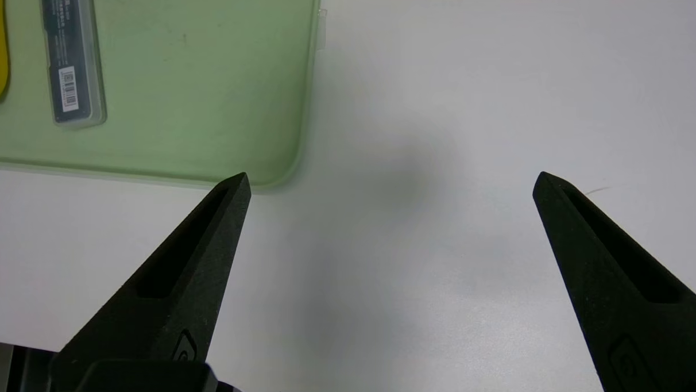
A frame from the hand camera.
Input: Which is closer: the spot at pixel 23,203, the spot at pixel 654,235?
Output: The spot at pixel 654,235.
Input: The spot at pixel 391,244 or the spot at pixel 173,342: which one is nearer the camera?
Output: The spot at pixel 173,342.
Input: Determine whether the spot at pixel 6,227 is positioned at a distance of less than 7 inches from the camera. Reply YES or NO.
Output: NO.
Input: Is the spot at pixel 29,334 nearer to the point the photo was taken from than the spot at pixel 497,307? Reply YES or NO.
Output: NO.
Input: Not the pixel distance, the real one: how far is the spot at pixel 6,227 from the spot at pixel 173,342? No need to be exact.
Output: 14 inches.
